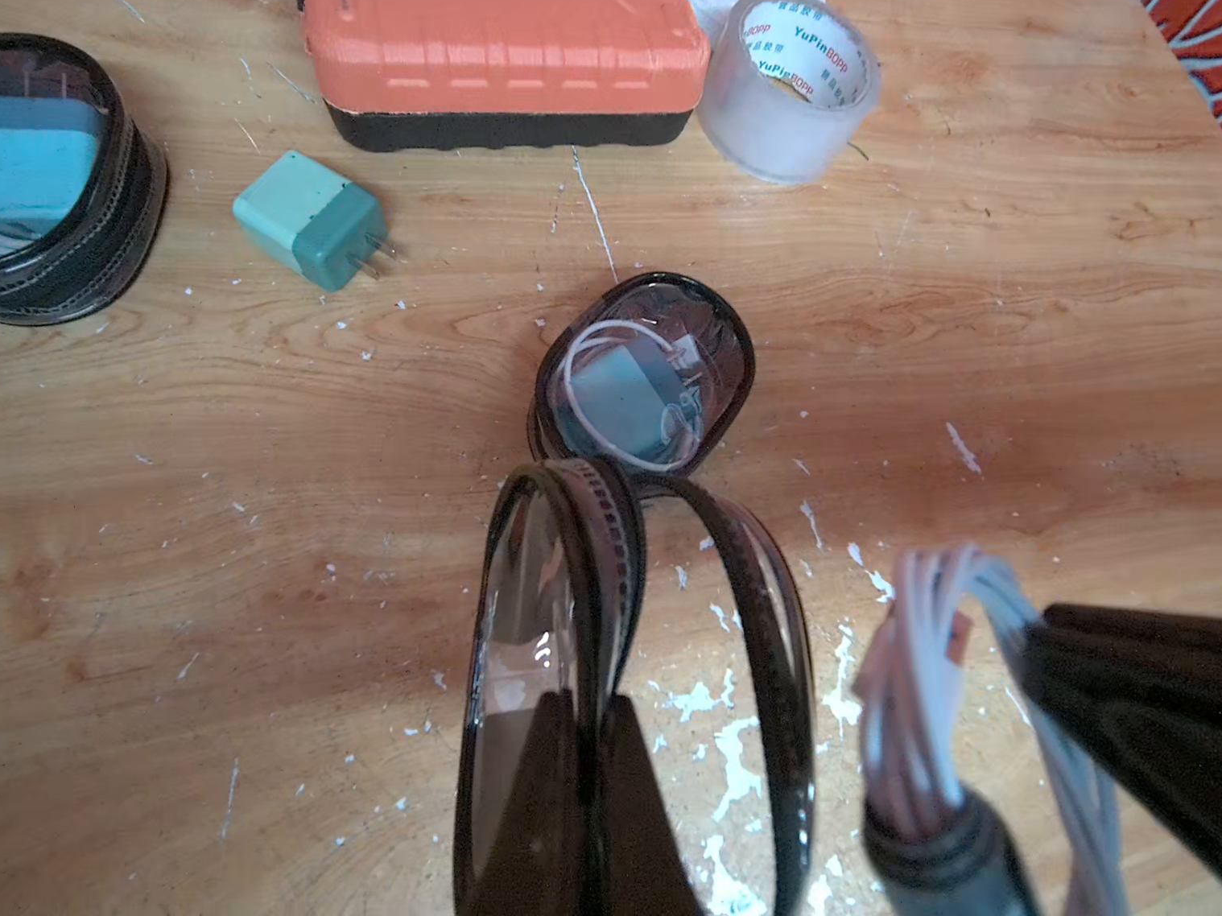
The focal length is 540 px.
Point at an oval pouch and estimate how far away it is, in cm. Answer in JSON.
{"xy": [645, 377], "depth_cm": 24.5}
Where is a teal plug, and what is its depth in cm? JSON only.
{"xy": [311, 220], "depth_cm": 24.3}
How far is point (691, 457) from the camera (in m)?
0.237
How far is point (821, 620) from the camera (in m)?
0.258
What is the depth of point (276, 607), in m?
0.211
